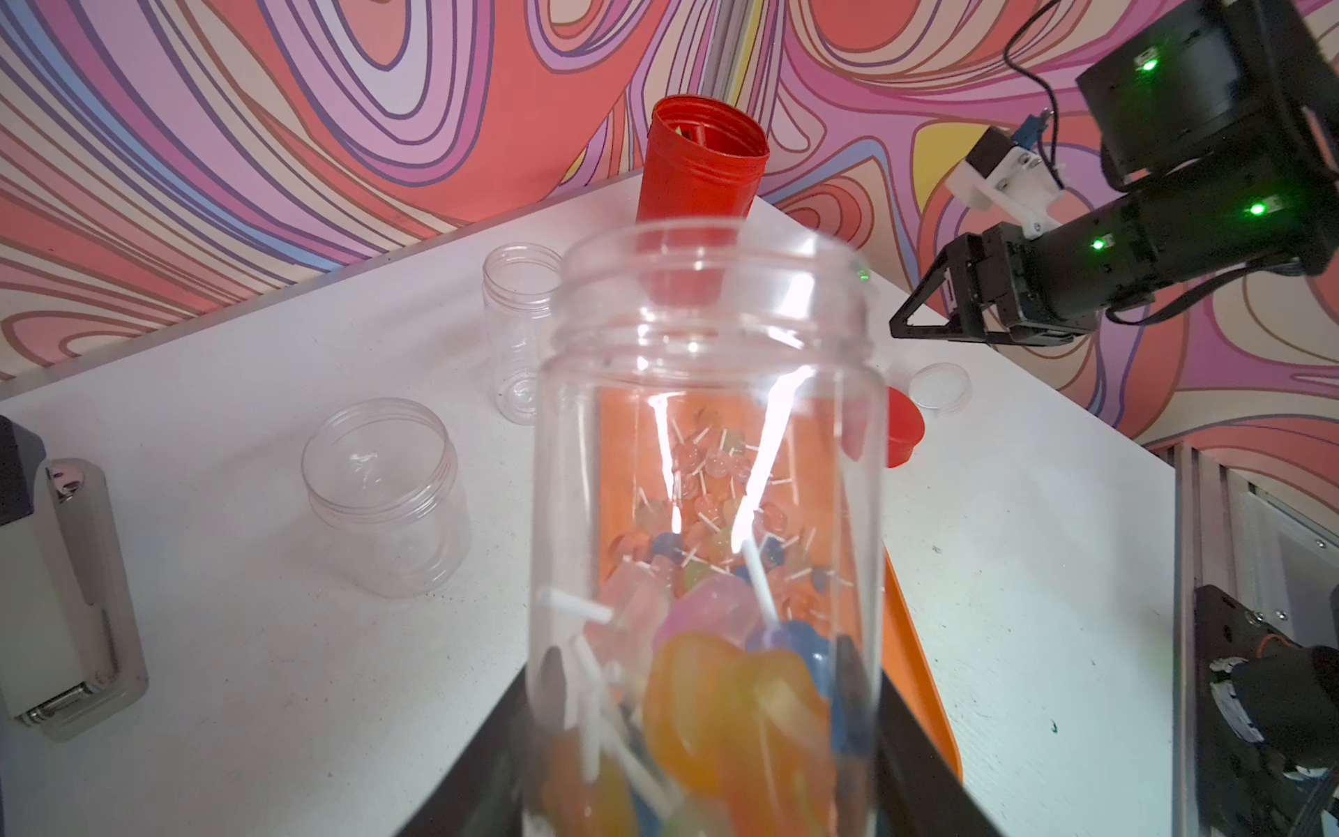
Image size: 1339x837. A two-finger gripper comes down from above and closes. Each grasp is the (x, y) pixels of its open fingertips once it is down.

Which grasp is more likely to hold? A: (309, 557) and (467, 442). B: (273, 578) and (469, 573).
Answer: A

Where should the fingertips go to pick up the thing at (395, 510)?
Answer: [[297, 531], [474, 453]]

